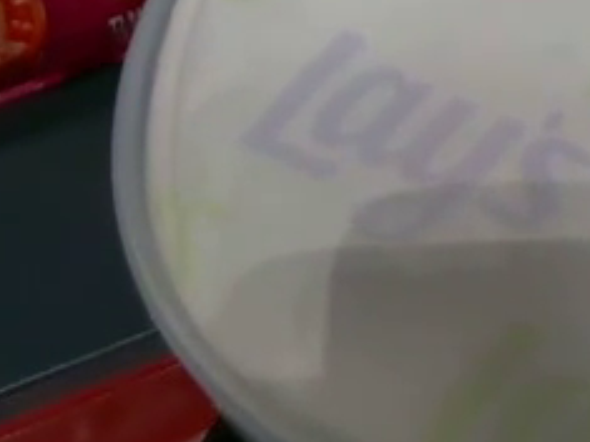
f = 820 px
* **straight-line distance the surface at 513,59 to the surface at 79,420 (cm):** 26.9
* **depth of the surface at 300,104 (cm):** 7.7
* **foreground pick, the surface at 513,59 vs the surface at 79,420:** surface at 513,59
